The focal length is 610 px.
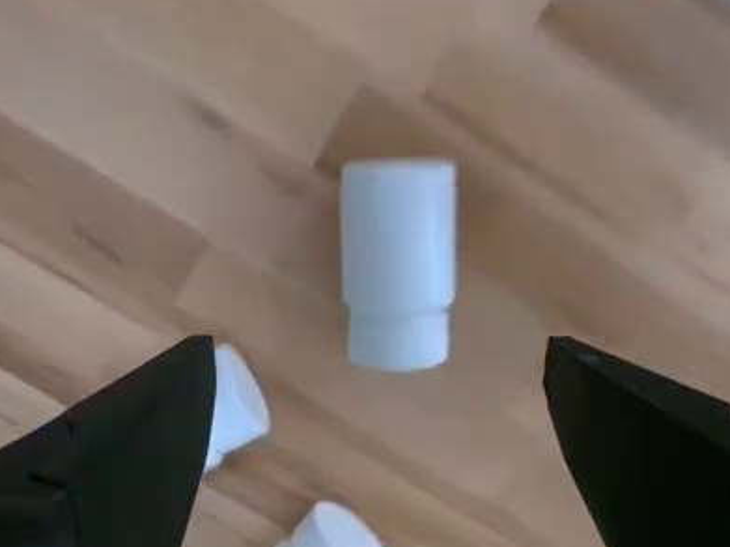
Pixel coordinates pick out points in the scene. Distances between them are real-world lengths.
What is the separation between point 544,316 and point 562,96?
8.7cm

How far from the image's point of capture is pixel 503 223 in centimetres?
24.2

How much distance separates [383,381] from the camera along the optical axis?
0.25m

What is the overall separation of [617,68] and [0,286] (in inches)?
10.02

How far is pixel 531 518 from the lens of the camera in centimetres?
26.0

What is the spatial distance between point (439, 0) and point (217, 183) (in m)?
0.11

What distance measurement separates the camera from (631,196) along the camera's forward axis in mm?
244

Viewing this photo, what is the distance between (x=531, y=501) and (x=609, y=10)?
199 mm

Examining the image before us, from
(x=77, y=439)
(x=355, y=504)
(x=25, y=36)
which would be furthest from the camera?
(x=355, y=504)

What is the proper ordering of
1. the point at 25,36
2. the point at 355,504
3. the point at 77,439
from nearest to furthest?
the point at 77,439
the point at 25,36
the point at 355,504

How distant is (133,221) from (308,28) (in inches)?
3.92

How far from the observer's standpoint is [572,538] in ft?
0.86

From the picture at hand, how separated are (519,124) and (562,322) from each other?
0.264 ft

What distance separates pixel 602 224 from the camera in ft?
0.80

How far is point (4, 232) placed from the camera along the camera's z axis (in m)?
0.23

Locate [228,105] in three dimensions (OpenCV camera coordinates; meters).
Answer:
(-0.052, -0.064, 0.227)

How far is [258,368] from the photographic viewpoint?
0.24m

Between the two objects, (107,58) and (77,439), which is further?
(107,58)

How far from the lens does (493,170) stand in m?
0.24

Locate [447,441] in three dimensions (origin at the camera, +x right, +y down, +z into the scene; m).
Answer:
(0.033, 0.068, 0.252)

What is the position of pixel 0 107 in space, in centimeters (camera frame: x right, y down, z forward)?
(-13.9, -6.3, 22.1)

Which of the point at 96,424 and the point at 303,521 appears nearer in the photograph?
the point at 96,424

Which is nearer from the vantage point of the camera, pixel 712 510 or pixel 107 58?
pixel 712 510
